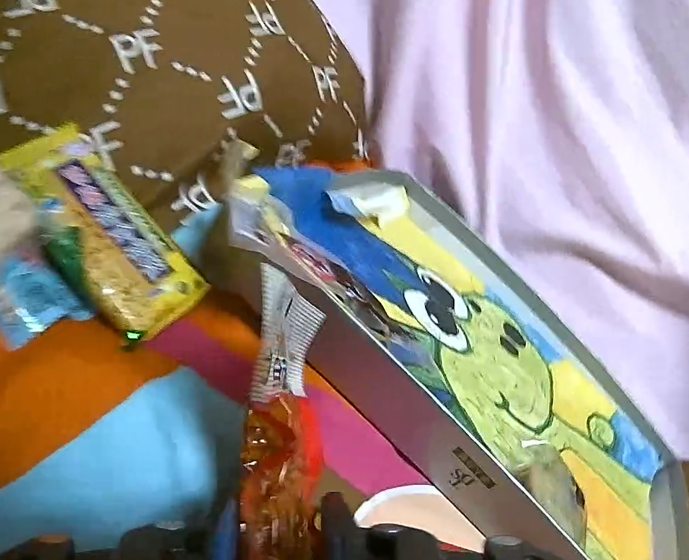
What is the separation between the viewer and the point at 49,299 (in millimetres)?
187

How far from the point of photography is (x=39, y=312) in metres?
0.180

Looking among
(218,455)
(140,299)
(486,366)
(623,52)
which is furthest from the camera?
(623,52)

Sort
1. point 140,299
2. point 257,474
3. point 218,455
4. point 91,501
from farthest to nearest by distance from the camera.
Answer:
point 140,299
point 218,455
point 91,501
point 257,474

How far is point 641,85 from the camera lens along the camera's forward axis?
448 millimetres

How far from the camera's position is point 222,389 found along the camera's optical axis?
21.1 centimetres

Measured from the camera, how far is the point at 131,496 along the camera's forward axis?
15.9 centimetres

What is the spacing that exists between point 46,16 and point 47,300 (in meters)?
0.178

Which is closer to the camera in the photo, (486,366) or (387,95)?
(486,366)

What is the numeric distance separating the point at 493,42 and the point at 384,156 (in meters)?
0.155

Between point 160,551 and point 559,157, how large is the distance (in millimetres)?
471

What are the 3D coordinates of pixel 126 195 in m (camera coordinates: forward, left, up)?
(0.236, 0.100, 0.042)

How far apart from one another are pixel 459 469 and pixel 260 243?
0.415 feet

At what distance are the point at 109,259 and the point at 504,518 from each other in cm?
20.3

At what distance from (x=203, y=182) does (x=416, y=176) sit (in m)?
0.223

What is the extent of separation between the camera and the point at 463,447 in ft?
0.705

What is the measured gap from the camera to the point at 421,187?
1.493ft

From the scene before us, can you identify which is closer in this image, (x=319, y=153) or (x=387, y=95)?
(x=319, y=153)

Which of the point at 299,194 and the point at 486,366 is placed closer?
the point at 299,194

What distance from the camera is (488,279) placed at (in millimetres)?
448

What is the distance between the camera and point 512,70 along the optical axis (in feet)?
1.521

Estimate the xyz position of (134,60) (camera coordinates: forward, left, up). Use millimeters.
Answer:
(280, 116, 132)

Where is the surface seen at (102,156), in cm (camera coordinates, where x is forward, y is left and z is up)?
(26.1, 12.5, 7.0)
